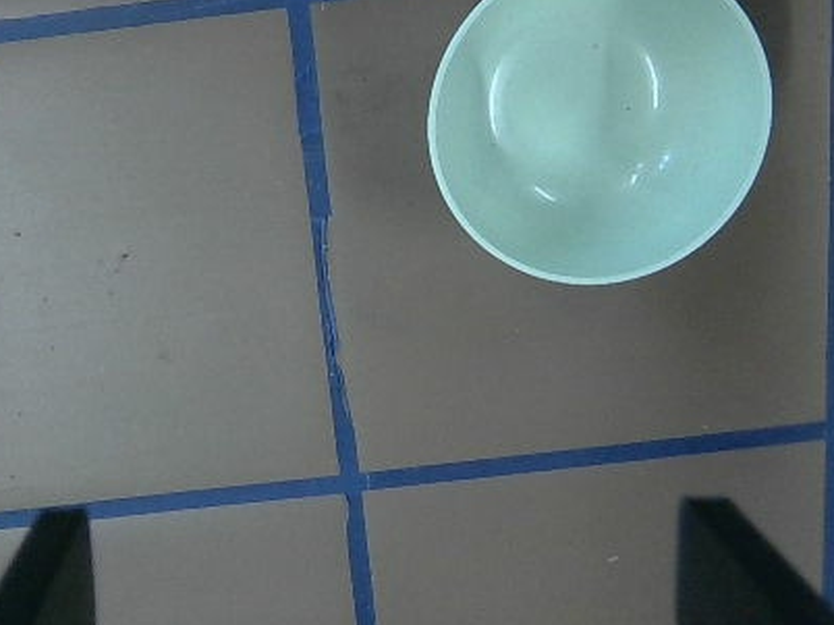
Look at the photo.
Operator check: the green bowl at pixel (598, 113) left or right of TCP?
right
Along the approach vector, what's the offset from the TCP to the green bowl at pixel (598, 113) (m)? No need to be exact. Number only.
0.28
